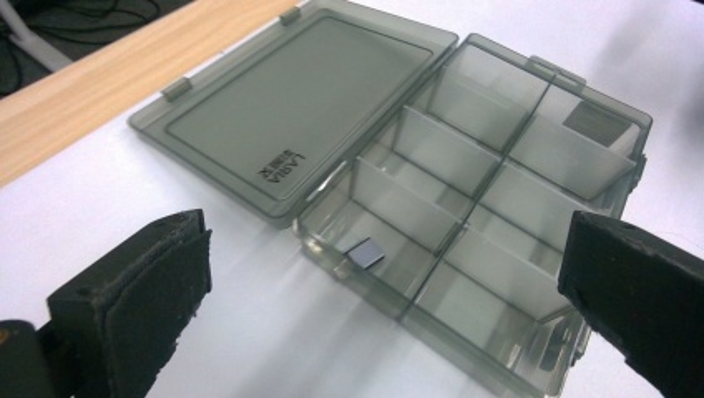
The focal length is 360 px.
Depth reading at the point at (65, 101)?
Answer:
The camera is 10.7 in from the point at (65, 101).
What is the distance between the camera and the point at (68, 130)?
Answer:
10.2 in from the camera.
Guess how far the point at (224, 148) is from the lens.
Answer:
It's roughly 9.0 in from the lens.
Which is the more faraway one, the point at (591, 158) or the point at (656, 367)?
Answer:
The point at (591, 158) sits farther back.
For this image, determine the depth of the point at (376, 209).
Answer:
Roughly 8.4 in from the viewpoint.
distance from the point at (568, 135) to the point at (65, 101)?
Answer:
Best guess: 13.9 in.
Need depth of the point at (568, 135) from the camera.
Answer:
About 8.4 in from the camera.
